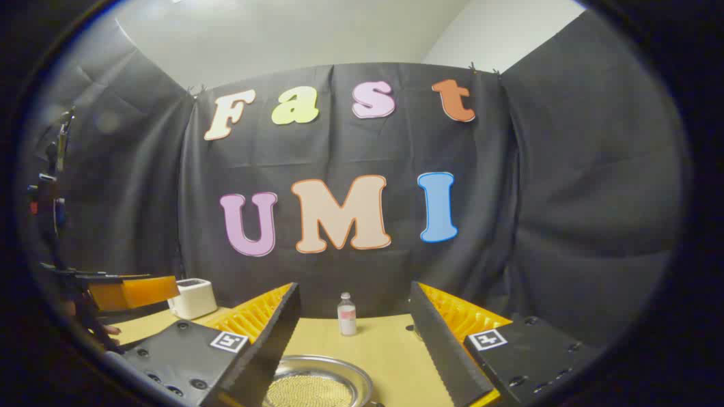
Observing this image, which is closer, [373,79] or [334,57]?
[373,79]

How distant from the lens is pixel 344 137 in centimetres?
85.7

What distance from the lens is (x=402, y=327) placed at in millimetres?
674

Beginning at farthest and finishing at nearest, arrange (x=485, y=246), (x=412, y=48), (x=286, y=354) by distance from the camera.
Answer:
(x=412, y=48)
(x=485, y=246)
(x=286, y=354)

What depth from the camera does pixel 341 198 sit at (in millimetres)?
831

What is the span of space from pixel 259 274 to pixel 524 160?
1263 mm

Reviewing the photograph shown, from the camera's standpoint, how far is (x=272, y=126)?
0.865 metres

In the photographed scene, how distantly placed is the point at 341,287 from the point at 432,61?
216.2 cm

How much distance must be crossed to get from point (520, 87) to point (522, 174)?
50.9 cm

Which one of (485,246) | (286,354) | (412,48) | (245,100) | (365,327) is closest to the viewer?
(286,354)

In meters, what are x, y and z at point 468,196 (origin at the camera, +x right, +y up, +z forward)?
(0.440, 0.030, 0.832)

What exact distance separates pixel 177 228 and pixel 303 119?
87.2 centimetres

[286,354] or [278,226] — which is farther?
[278,226]

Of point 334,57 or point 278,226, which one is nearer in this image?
point 278,226

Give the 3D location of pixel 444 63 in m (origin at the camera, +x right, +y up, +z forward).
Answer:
(0.698, 1.311, 1.372)

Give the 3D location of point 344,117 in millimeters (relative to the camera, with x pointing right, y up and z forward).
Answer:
(-73, 415, 869)

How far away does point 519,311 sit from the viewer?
2.091ft

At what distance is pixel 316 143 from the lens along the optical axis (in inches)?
33.52

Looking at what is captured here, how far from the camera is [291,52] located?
139.7 cm

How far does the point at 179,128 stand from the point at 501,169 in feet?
5.355

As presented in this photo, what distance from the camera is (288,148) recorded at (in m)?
0.848

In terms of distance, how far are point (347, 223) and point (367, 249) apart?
135 millimetres

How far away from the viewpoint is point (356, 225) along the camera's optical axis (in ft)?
2.682
